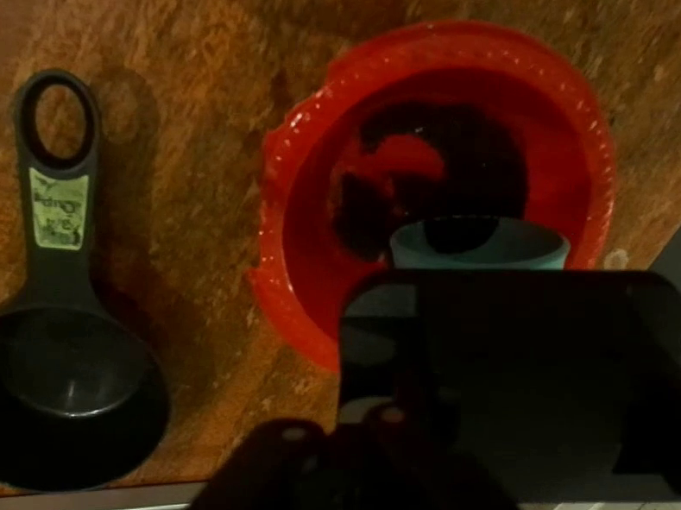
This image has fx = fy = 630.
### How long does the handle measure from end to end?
about 0.08 m

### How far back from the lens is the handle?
about 0.20 m

